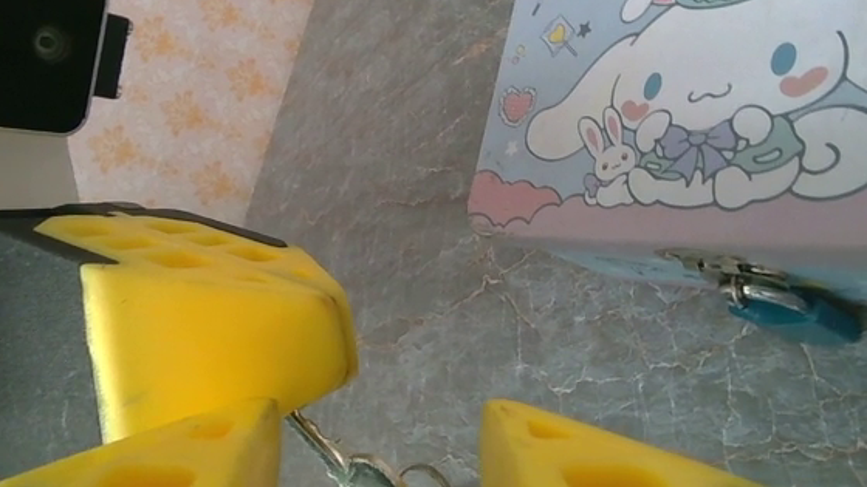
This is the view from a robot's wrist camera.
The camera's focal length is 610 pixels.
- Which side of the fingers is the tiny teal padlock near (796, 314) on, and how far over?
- 11.5 cm to the right.
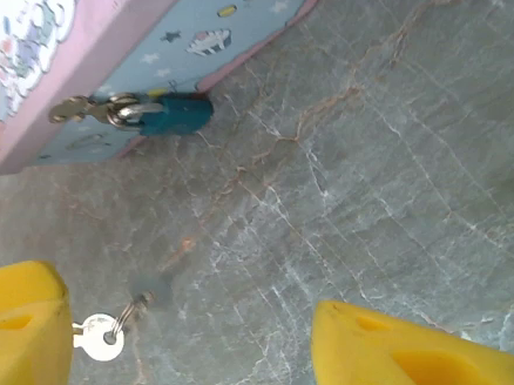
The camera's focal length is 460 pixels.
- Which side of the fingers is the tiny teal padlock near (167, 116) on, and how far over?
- 1.1 cm to the left.
